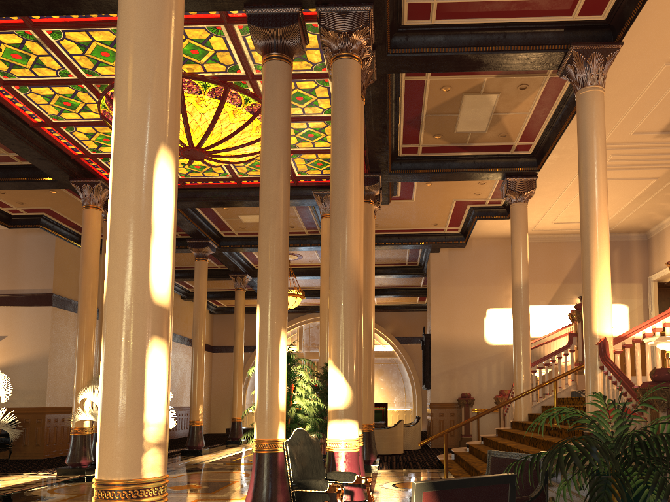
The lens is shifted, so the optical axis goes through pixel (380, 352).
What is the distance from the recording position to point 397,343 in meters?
28.1

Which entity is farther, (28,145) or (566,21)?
(28,145)

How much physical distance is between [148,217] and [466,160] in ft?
30.7

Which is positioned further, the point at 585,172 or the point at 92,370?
the point at 92,370

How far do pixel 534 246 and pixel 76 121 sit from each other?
12325 mm

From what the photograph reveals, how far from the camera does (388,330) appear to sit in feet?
93.4

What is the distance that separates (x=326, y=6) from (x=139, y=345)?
5.38 m

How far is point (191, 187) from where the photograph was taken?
1258 centimetres

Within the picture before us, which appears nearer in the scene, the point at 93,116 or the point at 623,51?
the point at 623,51

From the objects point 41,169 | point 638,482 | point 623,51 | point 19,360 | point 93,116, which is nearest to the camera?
point 638,482

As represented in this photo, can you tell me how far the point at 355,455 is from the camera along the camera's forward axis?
6.29 meters

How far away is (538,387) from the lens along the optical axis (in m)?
9.19

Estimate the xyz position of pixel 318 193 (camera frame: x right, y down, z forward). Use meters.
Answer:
(-1.35, -3.40, 12.18)

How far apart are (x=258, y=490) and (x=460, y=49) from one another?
6.11 metres

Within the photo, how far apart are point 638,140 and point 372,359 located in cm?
660

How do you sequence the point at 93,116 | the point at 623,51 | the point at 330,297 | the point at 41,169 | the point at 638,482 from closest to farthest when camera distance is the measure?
1. the point at 638,482
2. the point at 330,297
3. the point at 623,51
4. the point at 93,116
5. the point at 41,169

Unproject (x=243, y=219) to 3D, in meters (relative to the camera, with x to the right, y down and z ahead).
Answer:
(-3.64, -3.49, 15.01)

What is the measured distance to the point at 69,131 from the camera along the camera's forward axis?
10.1 m

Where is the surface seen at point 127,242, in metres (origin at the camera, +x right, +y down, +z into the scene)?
(-1.32, -0.57, 2.96)

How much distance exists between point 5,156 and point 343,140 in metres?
8.38

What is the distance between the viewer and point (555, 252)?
17.0m

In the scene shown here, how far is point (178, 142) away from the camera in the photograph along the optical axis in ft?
10.5

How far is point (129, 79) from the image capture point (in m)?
3.05
